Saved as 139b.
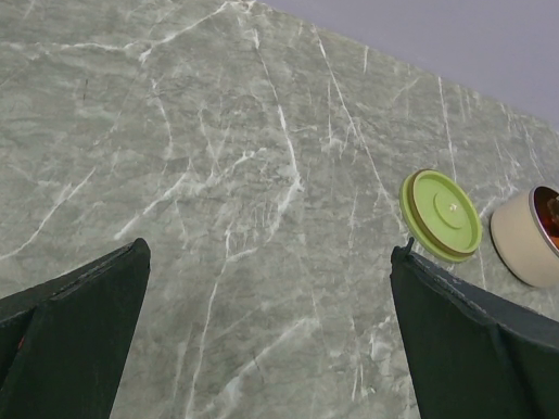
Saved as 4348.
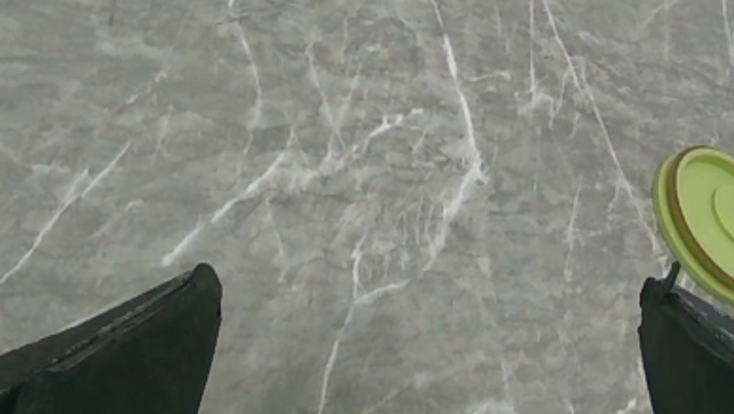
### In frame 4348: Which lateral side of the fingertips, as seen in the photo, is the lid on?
right

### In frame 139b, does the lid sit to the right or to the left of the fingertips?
right

